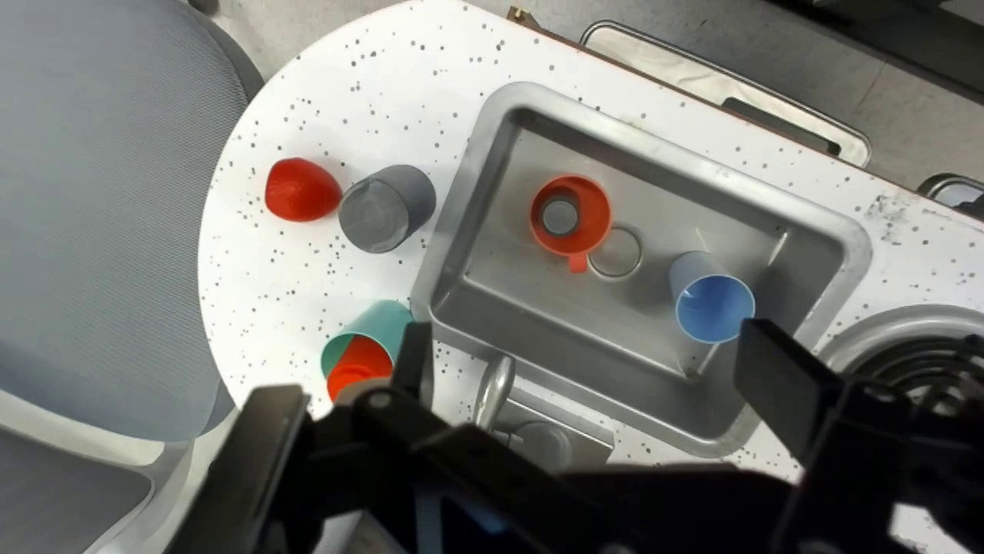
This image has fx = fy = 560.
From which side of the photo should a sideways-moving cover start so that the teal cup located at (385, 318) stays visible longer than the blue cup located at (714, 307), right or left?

right

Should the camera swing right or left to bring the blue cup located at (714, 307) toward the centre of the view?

right

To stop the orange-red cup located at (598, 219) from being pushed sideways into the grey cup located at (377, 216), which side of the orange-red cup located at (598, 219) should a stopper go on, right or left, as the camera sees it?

left

